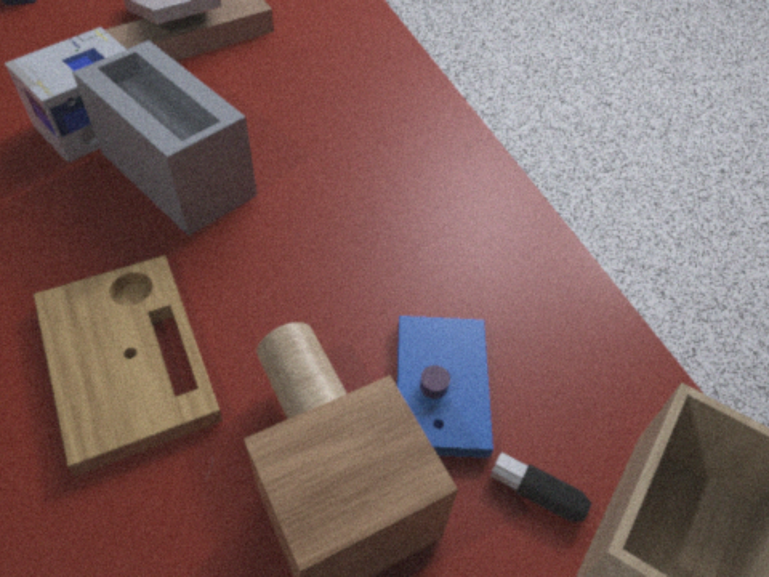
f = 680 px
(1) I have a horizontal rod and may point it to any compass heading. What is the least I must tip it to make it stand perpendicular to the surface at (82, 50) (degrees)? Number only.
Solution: 90
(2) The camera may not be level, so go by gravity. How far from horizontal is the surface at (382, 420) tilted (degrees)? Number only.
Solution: 0
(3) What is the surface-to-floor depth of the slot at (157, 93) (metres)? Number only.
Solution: 0.016
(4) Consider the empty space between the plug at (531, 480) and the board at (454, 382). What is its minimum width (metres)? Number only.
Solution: 0.004
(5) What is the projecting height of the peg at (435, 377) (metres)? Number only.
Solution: 0.009
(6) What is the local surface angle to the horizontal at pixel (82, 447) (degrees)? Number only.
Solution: 0
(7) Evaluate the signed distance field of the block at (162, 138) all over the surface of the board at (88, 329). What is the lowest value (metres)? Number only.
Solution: 0.028
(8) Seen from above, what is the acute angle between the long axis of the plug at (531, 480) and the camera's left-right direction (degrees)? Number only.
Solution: 30
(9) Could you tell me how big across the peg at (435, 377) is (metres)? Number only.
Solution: 0.016
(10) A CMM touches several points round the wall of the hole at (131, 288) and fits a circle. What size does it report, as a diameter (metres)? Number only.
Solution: 0.025
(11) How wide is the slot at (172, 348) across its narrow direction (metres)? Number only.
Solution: 0.013
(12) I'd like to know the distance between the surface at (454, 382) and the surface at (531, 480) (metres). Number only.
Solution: 0.067
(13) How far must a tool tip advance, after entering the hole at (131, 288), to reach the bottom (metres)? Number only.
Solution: 0.011
